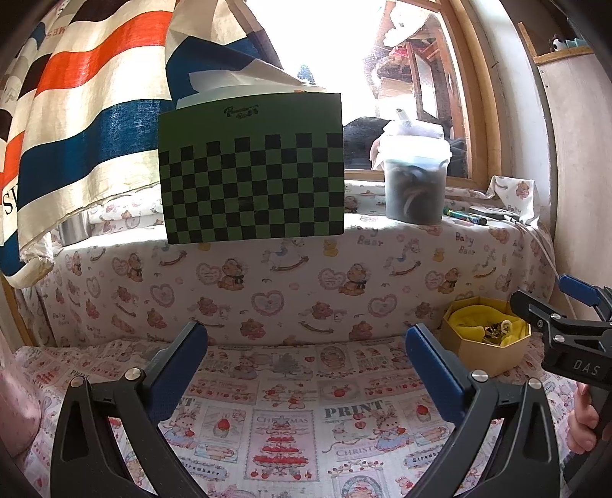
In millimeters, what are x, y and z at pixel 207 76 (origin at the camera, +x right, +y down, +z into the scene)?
(-96, -177, 167)

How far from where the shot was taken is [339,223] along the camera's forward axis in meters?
0.21

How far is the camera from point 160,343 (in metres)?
0.26

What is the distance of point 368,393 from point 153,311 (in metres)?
0.27

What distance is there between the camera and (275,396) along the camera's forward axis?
0.631 ft

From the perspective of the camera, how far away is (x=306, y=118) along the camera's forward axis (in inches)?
6.80

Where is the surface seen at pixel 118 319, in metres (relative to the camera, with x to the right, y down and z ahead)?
(-0.267, 0.091, 0.250)

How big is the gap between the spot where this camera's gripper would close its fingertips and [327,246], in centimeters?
11.5

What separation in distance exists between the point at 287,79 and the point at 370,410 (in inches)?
12.37

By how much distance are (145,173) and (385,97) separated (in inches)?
58.84

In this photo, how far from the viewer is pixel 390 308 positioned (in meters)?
0.26

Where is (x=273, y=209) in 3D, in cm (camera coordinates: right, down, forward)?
(-2.7, -4.0, 19.9)

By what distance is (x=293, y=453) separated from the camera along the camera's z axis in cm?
13.3

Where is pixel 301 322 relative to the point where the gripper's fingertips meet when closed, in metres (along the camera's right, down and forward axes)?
(-0.003, 0.042, 0.132)

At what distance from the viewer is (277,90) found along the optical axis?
0.18 metres

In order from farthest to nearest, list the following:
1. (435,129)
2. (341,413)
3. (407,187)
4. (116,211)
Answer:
(435,129), (116,211), (407,187), (341,413)

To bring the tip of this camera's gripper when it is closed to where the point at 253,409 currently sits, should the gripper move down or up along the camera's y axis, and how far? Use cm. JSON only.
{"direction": "down", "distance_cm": 10.2}

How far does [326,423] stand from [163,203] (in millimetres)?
245

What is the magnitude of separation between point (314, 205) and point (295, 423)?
189 millimetres

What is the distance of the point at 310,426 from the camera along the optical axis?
0.519 ft

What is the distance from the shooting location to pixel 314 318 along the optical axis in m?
0.26

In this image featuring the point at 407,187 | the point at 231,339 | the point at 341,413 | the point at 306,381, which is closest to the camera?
the point at 341,413

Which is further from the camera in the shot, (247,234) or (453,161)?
(453,161)

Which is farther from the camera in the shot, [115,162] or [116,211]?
[116,211]

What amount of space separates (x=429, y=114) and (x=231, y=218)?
1049 mm

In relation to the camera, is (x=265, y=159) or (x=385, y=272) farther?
(x=385, y=272)

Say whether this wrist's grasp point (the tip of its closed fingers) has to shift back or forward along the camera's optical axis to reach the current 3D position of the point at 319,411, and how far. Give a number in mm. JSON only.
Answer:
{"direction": "forward", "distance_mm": 45}
